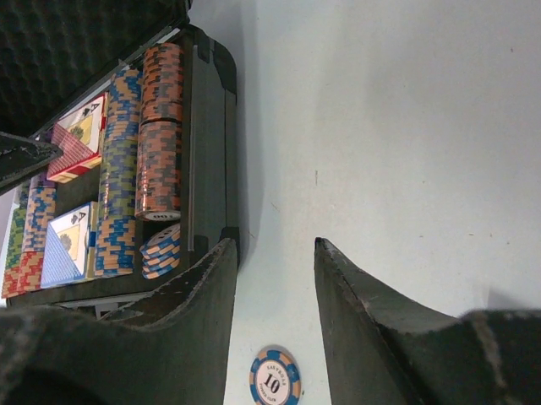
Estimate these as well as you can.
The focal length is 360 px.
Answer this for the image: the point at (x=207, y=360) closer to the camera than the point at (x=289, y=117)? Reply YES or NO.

YES

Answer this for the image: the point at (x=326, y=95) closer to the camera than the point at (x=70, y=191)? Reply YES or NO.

YES

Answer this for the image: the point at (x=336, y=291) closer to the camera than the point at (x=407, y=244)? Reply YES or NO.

YES

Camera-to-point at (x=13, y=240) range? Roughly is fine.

around 404 millimetres

